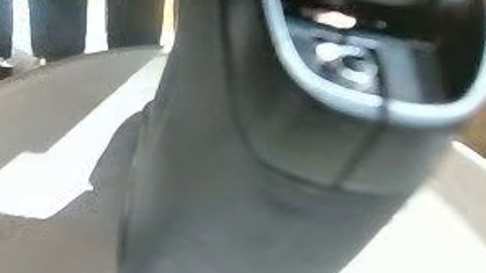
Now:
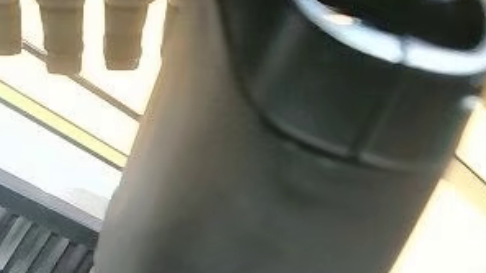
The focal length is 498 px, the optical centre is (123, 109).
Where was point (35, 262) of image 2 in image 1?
hidden
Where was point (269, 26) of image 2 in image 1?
on the gripper
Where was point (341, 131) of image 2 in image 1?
on the gripper
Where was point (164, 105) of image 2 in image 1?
moved
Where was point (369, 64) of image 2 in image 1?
on the gripper
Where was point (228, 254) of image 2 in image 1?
on the gripper
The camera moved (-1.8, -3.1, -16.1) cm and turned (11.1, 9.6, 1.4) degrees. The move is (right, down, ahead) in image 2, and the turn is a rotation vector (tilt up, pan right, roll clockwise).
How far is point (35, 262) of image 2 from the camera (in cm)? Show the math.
Same point in image 1: hidden, so can't triangulate
Depth by eye ~ 43.4 cm
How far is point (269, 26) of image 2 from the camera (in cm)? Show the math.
Same point in image 1: it moves with the camera, so can't triangulate
Depth by eye ~ 4.5 cm
